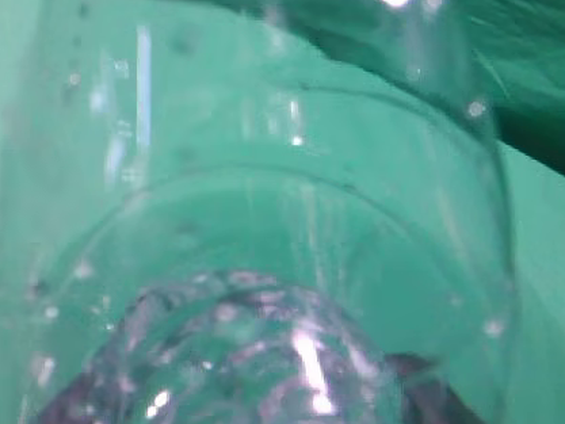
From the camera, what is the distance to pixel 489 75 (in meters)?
0.570

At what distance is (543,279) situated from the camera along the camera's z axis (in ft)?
1.494

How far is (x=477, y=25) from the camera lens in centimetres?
56.0

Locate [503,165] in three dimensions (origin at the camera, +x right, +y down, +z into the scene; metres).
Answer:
(0.174, -0.036, 0.532)

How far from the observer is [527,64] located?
21.70 inches

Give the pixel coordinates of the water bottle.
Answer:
(255, 304)

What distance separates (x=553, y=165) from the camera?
0.576 metres

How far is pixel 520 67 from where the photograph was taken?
0.555 m

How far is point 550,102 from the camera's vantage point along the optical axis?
55.2cm

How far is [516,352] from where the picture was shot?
0.407m
